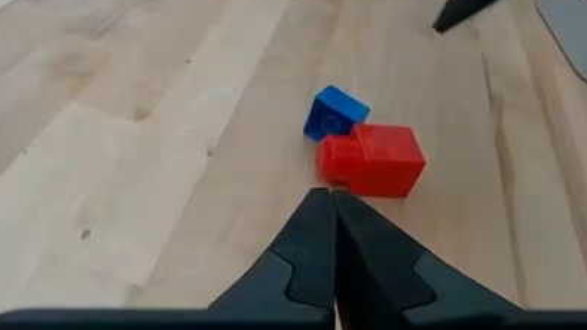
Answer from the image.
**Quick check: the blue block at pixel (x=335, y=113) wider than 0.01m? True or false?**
True

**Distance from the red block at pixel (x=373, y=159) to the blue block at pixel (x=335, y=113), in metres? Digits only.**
0.043

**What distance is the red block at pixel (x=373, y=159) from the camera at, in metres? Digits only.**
0.270

